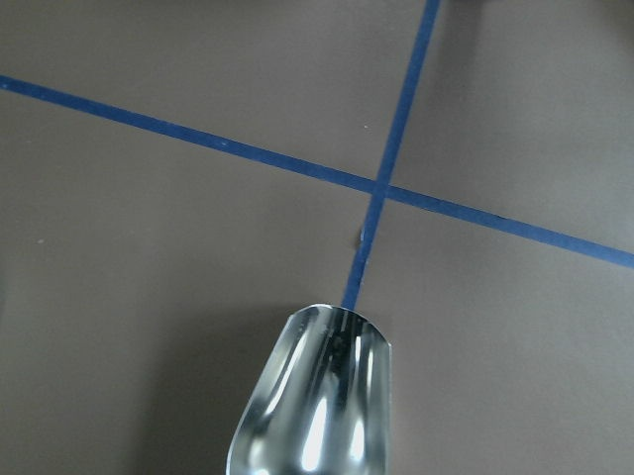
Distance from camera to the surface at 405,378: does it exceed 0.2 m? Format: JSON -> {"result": true}
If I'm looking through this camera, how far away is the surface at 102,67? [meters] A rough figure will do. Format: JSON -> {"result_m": 0.34}
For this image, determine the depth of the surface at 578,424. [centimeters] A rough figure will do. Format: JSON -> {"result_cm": 32}
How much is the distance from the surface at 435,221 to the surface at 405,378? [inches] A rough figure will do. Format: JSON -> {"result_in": 5}
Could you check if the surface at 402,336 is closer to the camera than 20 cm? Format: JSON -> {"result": false}
